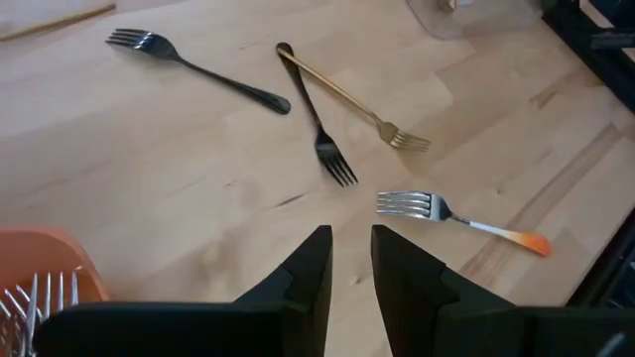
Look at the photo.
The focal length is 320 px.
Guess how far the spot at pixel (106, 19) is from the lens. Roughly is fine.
Around 30 cm.
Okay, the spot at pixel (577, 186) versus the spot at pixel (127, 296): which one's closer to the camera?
The spot at pixel (127, 296).
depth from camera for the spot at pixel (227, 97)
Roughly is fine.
Around 30 cm.
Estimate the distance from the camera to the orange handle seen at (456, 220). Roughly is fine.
Around 31 cm.
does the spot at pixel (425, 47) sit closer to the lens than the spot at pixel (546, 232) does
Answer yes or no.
No.
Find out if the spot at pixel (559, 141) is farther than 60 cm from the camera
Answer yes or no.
No.
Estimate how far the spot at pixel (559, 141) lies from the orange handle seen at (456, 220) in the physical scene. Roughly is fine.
Around 23 cm.
